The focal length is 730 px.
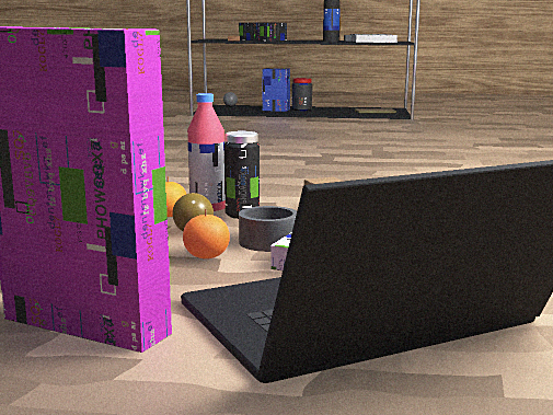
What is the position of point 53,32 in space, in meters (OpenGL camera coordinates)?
(-0.217, 0.170, -0.726)

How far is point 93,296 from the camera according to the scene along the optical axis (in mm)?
780

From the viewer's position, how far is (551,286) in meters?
0.814

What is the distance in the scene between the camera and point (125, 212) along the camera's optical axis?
0.734 meters

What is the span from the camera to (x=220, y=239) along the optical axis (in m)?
1.050

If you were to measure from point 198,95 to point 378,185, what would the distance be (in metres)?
0.771

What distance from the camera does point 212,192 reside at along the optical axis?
133.7cm

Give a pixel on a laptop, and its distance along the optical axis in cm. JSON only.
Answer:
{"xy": [409, 264], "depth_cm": 67.9}

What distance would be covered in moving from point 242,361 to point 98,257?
0.186 metres

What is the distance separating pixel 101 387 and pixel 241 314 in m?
0.197

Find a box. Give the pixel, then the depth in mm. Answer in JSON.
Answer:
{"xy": [78, 180], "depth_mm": 754}

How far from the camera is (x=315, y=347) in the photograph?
699 millimetres

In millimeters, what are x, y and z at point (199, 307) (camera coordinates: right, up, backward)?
(-90, -117, -860)

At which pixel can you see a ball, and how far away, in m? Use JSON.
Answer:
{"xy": [189, 208], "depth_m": 1.165}

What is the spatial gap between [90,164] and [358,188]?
0.296 meters

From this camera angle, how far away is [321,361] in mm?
718

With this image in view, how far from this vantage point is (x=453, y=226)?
2.205 feet
